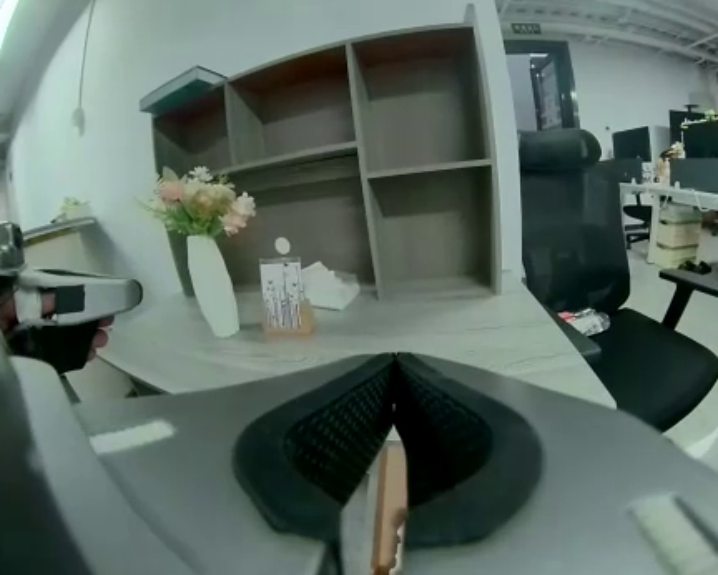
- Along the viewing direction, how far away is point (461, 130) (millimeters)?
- 455 millimeters.
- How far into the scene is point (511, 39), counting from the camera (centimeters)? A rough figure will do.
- 163 centimeters.
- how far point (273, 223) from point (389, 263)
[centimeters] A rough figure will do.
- 35 centimeters.
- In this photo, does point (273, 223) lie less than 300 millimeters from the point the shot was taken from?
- No.
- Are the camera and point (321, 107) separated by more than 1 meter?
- No.
